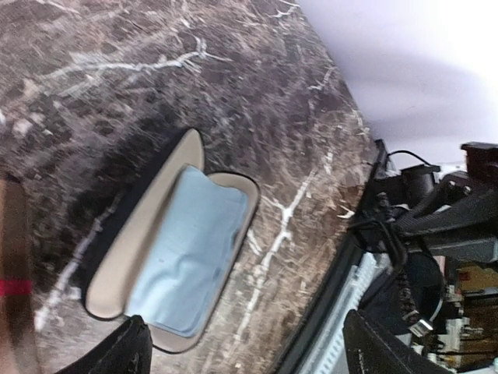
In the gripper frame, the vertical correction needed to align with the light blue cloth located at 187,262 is 0.05 meters down.
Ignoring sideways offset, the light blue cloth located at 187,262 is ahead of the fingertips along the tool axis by 0.10 meters.
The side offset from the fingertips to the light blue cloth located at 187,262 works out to 0.05 meters left.
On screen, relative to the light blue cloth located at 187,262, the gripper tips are lower.
